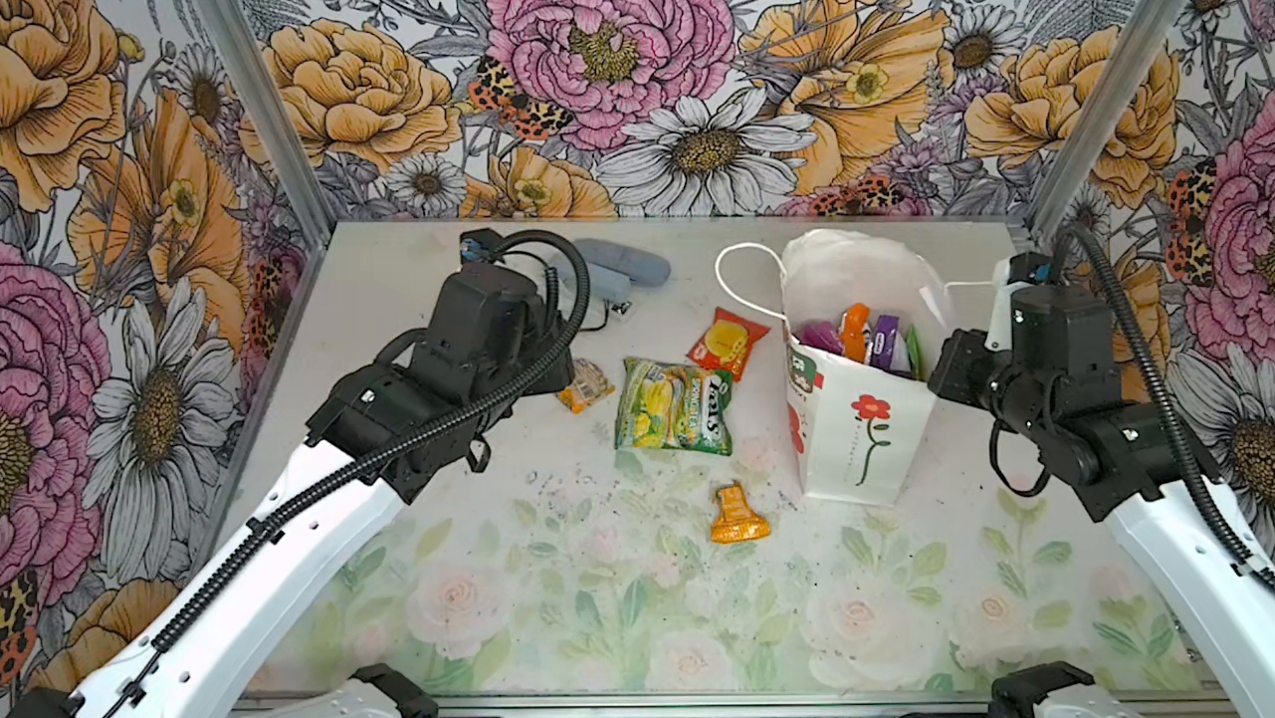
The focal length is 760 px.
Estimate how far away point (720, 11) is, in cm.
99.4
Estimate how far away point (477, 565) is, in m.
0.87
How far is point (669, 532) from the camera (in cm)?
90.6
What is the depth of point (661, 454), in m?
0.97
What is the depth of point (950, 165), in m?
1.20
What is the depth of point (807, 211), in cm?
127.9
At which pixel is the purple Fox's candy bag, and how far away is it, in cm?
(882, 338), 85.7 cm
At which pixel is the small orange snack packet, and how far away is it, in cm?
(737, 523), 90.0 cm
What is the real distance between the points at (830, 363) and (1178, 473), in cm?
31.7
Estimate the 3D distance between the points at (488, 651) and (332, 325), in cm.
52.4
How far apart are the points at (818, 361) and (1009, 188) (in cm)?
68.1
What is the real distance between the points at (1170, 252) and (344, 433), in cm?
101.5
